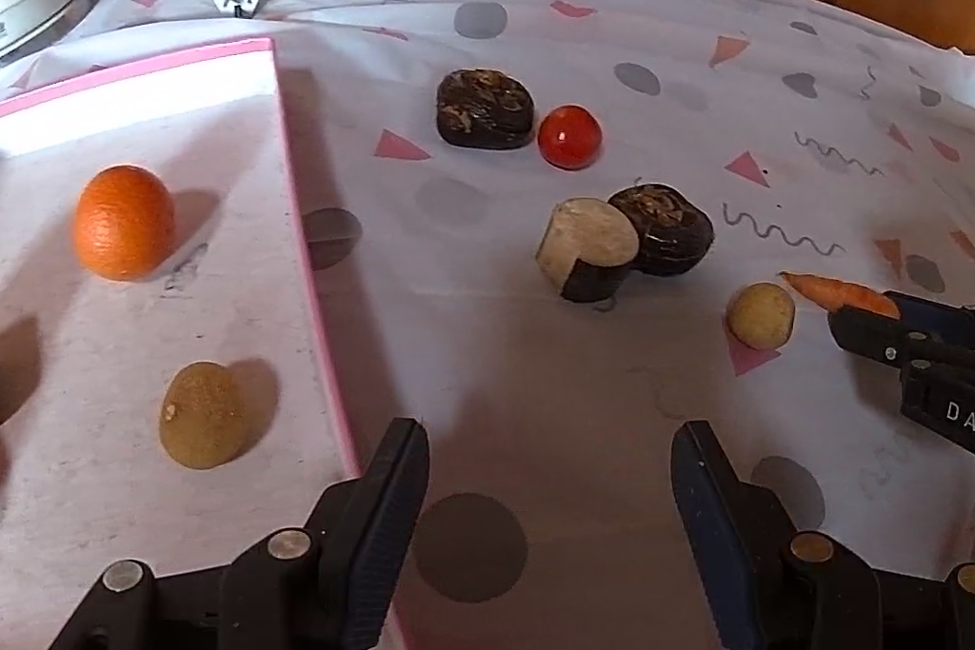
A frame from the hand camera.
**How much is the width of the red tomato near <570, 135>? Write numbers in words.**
one inch

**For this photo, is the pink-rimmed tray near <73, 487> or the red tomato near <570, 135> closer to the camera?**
the pink-rimmed tray

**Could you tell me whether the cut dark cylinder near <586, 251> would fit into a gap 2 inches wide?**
yes

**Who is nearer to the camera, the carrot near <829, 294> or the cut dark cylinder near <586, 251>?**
the cut dark cylinder

